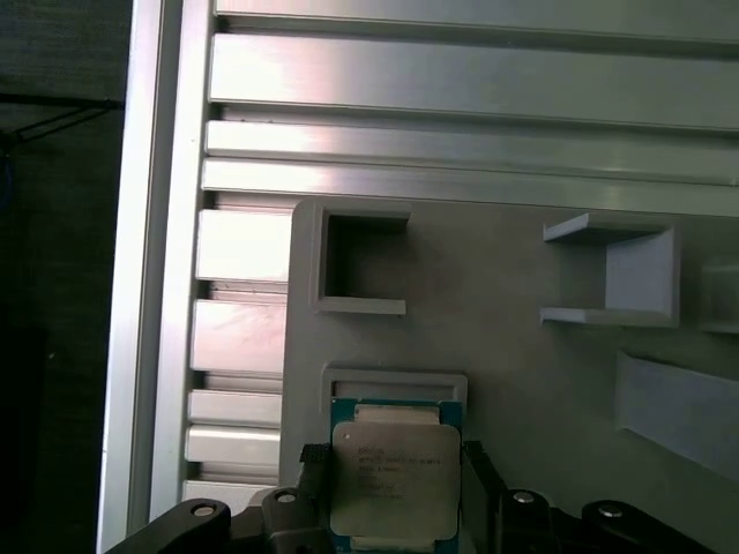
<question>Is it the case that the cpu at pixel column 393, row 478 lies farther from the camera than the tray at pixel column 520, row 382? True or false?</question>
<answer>False.</answer>
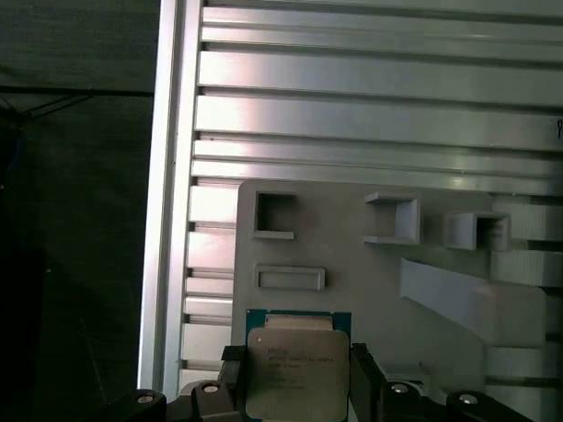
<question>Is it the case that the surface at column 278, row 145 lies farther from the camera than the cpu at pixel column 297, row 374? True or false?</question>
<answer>True.</answer>
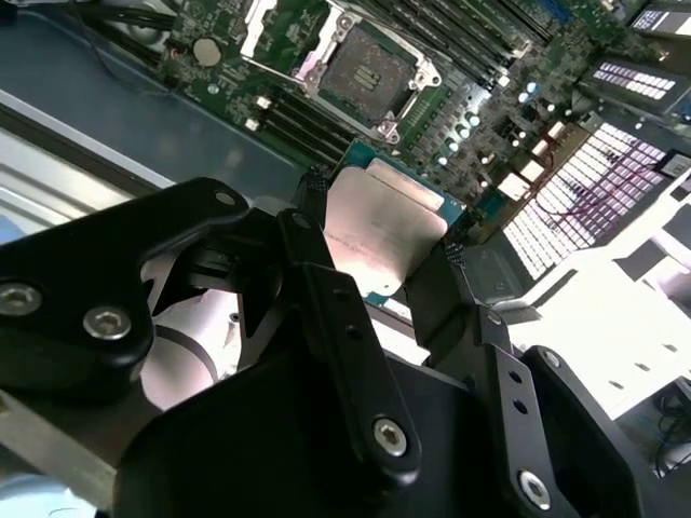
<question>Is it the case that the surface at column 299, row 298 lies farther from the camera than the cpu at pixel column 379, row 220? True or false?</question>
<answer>False.</answer>
